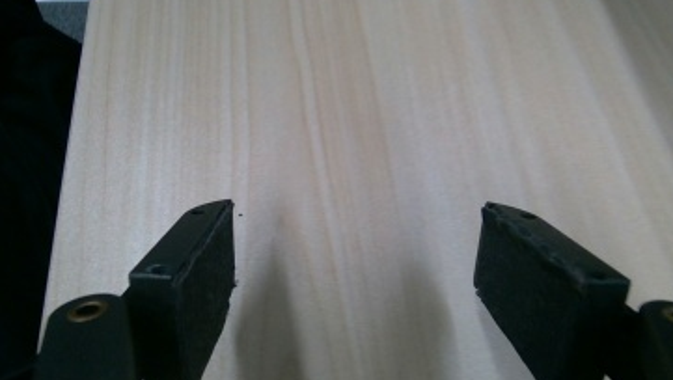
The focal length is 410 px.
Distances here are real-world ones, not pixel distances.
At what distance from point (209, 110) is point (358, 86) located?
0.177 feet

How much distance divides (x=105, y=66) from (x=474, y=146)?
135 millimetres

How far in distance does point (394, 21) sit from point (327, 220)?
3.53 inches

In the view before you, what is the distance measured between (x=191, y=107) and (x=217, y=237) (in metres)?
0.077

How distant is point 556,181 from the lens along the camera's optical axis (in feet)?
0.457

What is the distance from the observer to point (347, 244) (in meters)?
0.123

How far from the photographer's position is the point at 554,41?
0.545 ft

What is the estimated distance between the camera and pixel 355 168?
5.29 inches

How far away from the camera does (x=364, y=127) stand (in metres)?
0.142

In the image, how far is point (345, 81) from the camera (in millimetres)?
149

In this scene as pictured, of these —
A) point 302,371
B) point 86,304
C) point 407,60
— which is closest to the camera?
point 86,304

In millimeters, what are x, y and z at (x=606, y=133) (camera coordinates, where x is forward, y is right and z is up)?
(149, 96, 20)

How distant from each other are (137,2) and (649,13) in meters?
0.211

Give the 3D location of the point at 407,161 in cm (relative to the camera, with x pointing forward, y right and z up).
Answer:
(13.7, 2.3, 1.0)

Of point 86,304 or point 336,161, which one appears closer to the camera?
point 86,304

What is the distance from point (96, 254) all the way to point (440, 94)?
0.127 m

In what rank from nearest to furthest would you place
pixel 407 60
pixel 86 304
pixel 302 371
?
pixel 86 304
pixel 302 371
pixel 407 60

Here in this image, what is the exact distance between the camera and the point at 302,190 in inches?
5.10

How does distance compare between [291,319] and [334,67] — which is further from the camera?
[334,67]

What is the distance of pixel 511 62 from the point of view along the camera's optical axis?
0.160 meters

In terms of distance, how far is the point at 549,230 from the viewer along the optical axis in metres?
0.079

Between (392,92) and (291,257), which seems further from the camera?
(392,92)

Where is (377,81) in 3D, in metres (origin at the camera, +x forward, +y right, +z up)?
(0.151, 0.015, 0.040)
